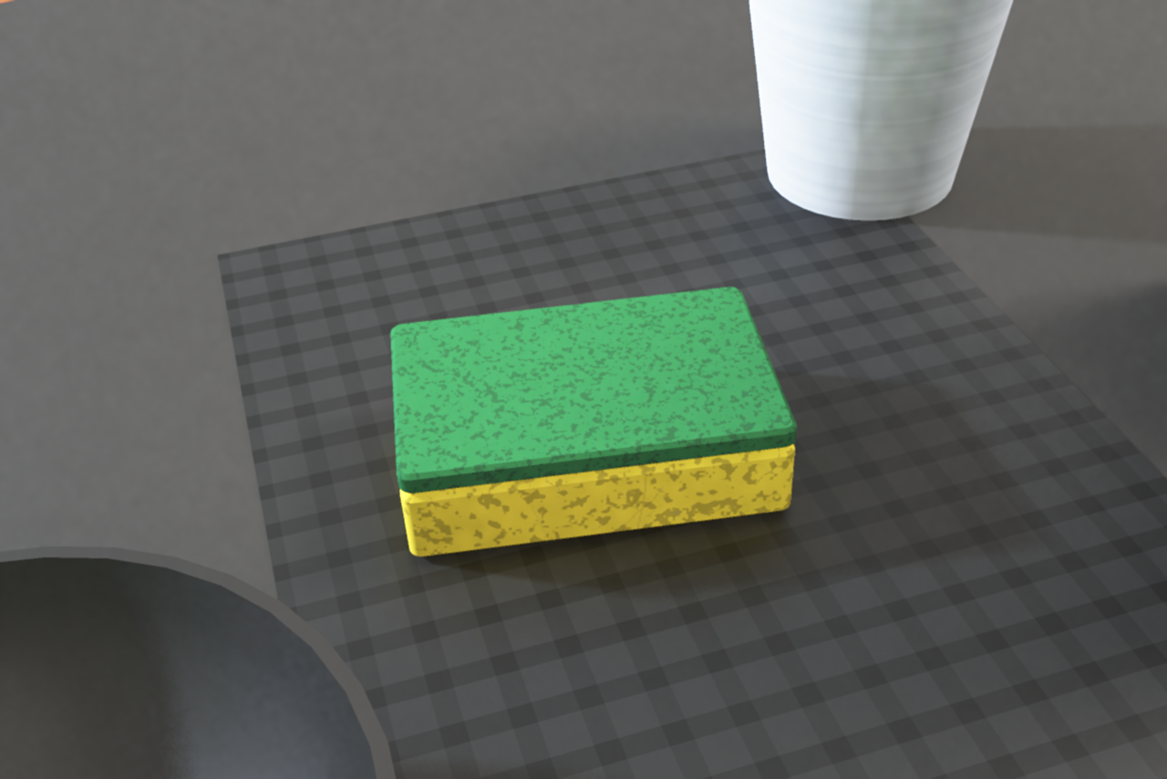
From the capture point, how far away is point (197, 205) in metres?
0.445

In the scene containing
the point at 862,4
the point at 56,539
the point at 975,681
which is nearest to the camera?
the point at 975,681

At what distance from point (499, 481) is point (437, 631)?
0.036 meters

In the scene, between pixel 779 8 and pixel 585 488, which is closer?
pixel 585 488

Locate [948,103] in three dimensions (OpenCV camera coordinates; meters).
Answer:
(0.109, -0.086, 0.394)

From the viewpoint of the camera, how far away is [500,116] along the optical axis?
487 millimetres

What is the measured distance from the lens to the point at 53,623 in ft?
0.857

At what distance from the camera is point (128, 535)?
322mm

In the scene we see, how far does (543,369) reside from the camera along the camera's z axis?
32.2cm

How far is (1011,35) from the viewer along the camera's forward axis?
524 mm

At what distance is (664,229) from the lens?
0.421 meters

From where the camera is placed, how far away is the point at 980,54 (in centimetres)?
38.7

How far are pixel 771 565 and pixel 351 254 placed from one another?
182mm

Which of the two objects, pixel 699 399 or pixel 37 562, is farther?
pixel 699 399

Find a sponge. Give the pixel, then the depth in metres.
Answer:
(586,420), 0.307 metres

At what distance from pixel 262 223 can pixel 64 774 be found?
8.64 inches

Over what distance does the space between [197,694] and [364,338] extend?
5.75 inches

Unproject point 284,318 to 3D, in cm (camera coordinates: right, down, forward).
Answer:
(-8.9, -2.1, 39.1)
